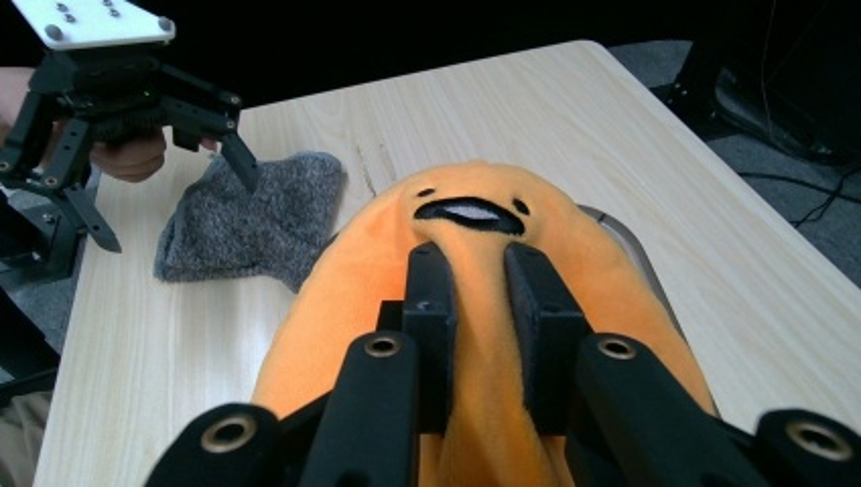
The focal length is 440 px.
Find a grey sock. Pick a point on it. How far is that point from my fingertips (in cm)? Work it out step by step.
Where the fingertips would meet: pixel (465, 269), depth ≈ 11.2 cm
Grey sock: pixel (252, 218), depth ≈ 35.1 cm
Forward = object depth − fingertip depth = 35.1 − 11.2 = 23.9 cm
Right of the fingertips ≈ -15.0 cm
Down from the fingertips ≈ -2.7 cm
Total distance = √(forward² + right² + down²) = √(23.9² + (-15.0)² + (-2.7)²) = 28.3 cm
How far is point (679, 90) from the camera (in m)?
1.464
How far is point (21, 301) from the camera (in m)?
1.133
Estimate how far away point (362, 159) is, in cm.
45.3
